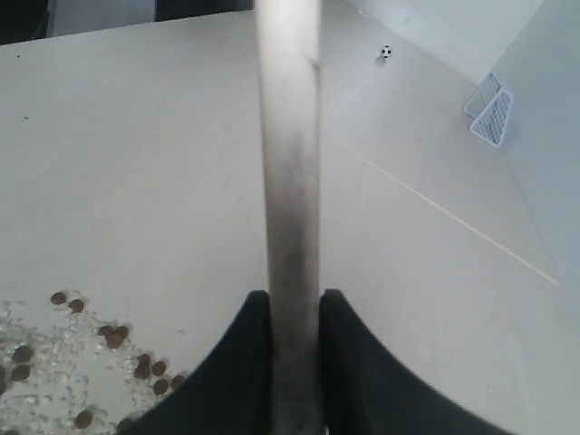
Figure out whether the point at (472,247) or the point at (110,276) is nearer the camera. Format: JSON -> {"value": "point at (110,276)"}
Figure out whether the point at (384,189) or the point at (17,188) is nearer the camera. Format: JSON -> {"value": "point at (17,188)"}
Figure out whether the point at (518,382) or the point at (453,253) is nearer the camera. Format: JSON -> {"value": "point at (518,382)"}
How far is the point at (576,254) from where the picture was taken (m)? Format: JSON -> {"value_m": 0.634}
